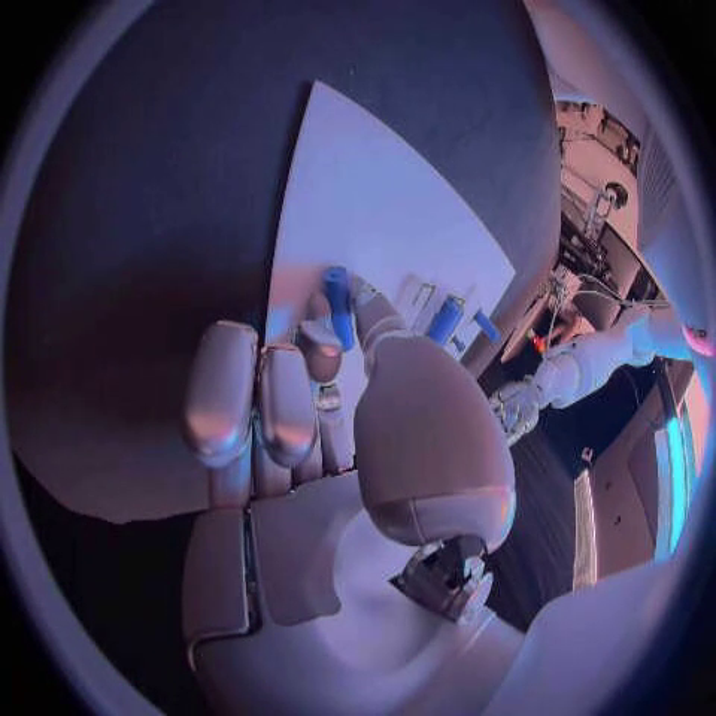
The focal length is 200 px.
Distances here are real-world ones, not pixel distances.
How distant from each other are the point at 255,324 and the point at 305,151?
85mm

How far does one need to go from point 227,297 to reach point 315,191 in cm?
6.7

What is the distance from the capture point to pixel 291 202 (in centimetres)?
8.4

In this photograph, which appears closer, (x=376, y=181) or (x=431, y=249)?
(x=376, y=181)

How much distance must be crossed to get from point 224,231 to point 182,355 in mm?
70

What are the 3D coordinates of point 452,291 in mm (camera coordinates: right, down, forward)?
(113, -59, 205)

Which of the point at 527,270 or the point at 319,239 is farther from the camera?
the point at 527,270

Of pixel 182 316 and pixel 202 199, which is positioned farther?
pixel 182 316

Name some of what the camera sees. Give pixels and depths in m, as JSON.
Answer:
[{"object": "small blue peg", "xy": [340, 297], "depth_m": 0.125}]

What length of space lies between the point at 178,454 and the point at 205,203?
183 millimetres

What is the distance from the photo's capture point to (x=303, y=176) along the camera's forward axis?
3.13 inches

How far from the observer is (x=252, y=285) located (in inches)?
4.09

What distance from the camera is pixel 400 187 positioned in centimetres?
10.6

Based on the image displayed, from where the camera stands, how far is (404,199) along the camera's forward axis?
0.113 metres

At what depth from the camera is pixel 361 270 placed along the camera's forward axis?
132mm

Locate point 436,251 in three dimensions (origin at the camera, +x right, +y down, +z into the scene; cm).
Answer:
(7.2, -7.3, 15.5)

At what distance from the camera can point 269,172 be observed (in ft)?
0.241

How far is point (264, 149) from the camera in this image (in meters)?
0.066
